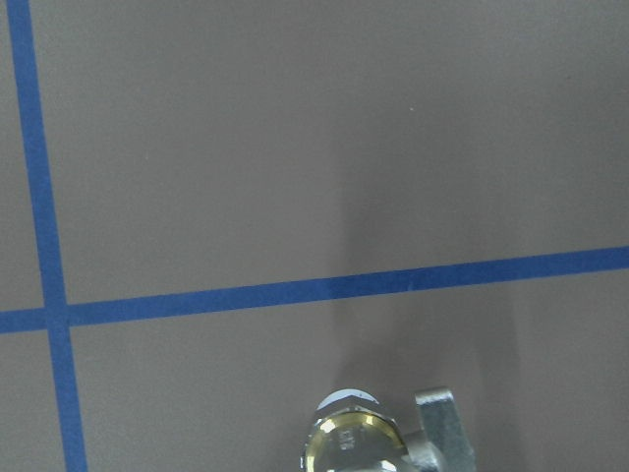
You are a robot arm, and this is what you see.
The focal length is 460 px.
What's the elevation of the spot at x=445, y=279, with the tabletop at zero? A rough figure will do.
~0mm
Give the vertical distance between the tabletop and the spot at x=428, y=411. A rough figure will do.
~54mm
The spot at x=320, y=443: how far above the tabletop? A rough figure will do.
~41mm
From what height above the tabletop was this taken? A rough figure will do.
~206mm
